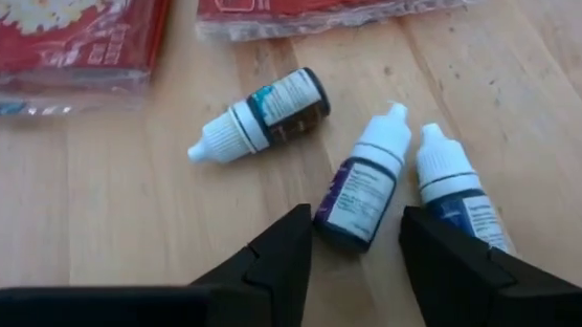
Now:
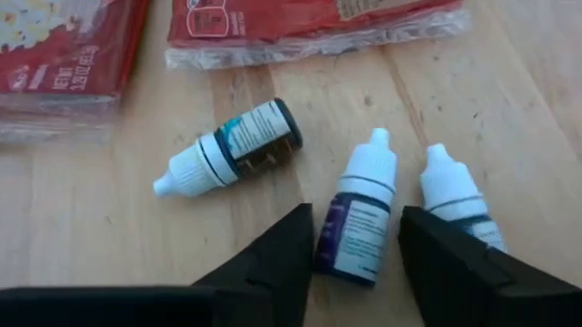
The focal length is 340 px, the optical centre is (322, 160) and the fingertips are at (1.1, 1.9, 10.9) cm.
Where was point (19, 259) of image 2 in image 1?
[58, 228]
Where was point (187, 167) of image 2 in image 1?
[222, 133]
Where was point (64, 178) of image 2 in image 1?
[99, 150]
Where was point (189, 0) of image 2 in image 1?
out of view
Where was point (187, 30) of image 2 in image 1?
[216, 5]
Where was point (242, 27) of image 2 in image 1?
[267, 2]
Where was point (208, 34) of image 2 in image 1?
[235, 8]
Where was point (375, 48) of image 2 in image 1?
[393, 20]
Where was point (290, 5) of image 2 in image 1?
out of view
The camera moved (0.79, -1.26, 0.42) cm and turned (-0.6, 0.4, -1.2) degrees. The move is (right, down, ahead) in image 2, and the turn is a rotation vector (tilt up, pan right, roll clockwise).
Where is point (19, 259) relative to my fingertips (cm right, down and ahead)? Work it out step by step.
Same point in image 1: (58, 228)
Lens distortion: small
Without the rotation = (58, 228) rotated by (0.6, -0.4, 1.2) degrees = (53, 219)
Shift in y = 219 - 259 = -40 px
Pixels from centre = 219 - 160 = 59 px
Depth = (focal length * move down - pixels from centre * move ahead) / shift = (340 * (-1.26) - 59 * 0.42) / (-40) = (-428.4 - 24.78) / (-40) = -453.18 / (-40) = 11.3 cm
Right of the camera = (x - centre x) * depth / focal length = (19 - 322) * 11.3 / 340 = -10.1 cm
Down from the camera = (y - centre y) * depth / focal length = (259 - 160) * 11.3 / 340 = 3.3 cm
From the fingertips = (right, down, depth) - fingertips = (-10.1, 3.3, 11.3) - (1.1, 1.9, 10.9) = (-11.2, 1.4, 0.4) cm
Would the fingertips close on that exact spot? no
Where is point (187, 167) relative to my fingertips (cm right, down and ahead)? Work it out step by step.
Same point in image 1: (222, 133)
Lens distortion: small
Without the rotation = (222, 133) rotated by (0.6, -0.4, 1.2) degrees = (220, 127)
Shift in y = 127 - 167 = -40 px
Pixels from centre = 127 - 160 = -33 px
Depth = (focal length * move down - pixels from centre * move ahead) / shift = (340 * (-1.26) - (-33) * 0.42) / (-40) = (-428.4 - (-13.86)) / (-40) = -414.54 / (-40) = 10.4 cm
Right of the camera = (x - centre x) * depth / focal length = (187 - 322) * 10.4 / 340 = -4.1 cm
Down from the camera = (y - centre y) * depth / focal length = (167 - 160) * 10.4 / 340 = 0.2 cm
From the fingertips = (right, down, depth) - fingertips = (-4.1, 0.2, 10.4) - (1.1, 1.9, 10.9) = (-5.2, -1.7, -0.5) cm
Would the fingertips close on that exact spot? no
